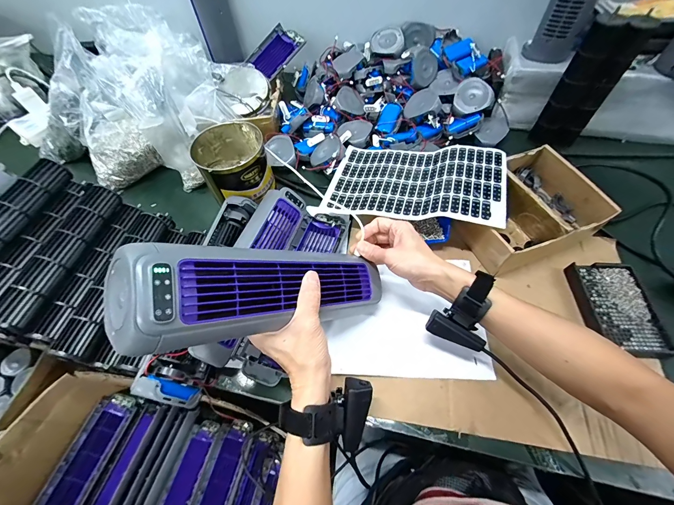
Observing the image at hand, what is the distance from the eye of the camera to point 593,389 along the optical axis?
305 millimetres

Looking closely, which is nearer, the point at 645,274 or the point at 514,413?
the point at 514,413

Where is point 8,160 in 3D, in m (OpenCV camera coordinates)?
(-0.756, -0.213, 0.700)

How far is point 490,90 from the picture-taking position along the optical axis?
61.3 centimetres

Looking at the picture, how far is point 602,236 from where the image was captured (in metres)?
0.52

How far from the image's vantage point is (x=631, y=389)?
0.28 m

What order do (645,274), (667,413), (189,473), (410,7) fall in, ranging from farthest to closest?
(410,7) > (189,473) > (645,274) > (667,413)

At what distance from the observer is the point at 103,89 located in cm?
56.2

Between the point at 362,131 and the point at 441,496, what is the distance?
631 millimetres

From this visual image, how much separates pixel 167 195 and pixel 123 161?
9.6cm

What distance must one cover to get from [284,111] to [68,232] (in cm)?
43.7

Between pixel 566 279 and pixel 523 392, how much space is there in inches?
7.75

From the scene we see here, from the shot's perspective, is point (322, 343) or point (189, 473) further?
point (189, 473)

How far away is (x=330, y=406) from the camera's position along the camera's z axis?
12.07 inches

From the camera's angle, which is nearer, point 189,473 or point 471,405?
point 471,405

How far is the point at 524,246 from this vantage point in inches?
19.66

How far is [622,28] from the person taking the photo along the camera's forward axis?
47.9 centimetres

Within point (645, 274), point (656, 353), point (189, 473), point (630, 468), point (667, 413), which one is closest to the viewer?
point (667, 413)

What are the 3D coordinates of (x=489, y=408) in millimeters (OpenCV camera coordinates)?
(192, 197, 384)

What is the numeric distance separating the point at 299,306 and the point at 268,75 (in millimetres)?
619

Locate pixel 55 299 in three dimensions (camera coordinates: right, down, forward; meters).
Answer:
(-0.371, 0.062, 0.400)

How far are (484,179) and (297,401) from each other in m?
0.43

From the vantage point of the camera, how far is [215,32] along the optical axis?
722 mm
